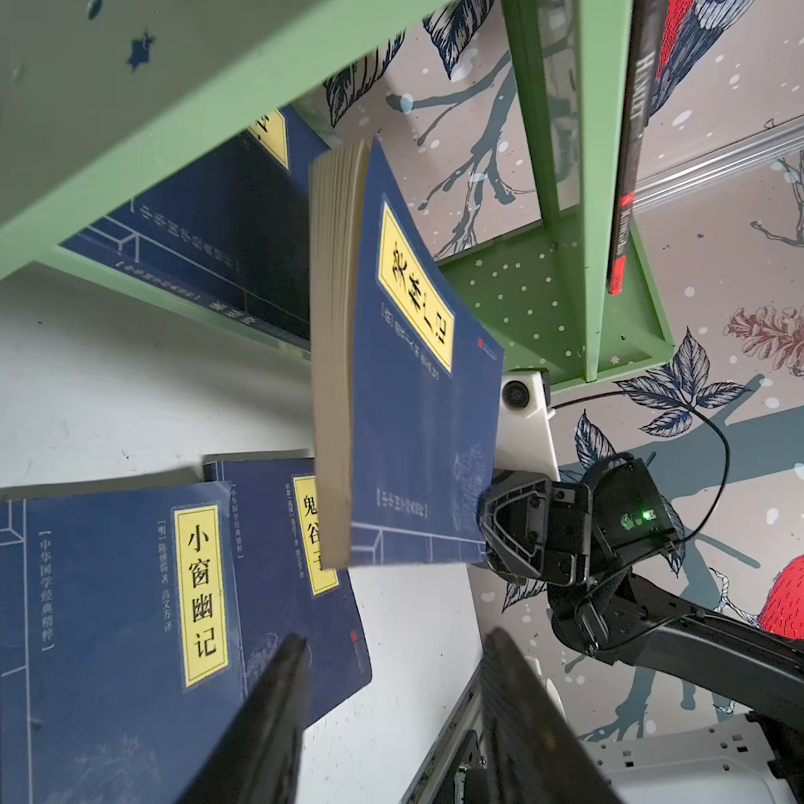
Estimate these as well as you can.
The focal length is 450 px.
> Which thirds line would the bottom navy book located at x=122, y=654 have to cross the centre of the frame to reach: left or right?
right
> For the quickest grab of the bottom navy book, should the gripper parked at the right or left edge of the picture be used?
left
